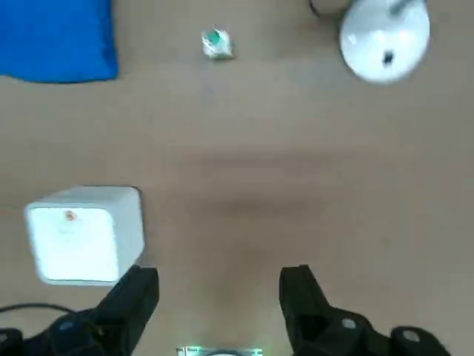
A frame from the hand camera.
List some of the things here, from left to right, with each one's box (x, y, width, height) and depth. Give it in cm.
- blue cloth: [0, 0, 118, 83], 47.1 cm
- white plastic box: [24, 186, 120, 99], 45.6 cm
- white lamp base: [339, 0, 91, 84], 46.2 cm

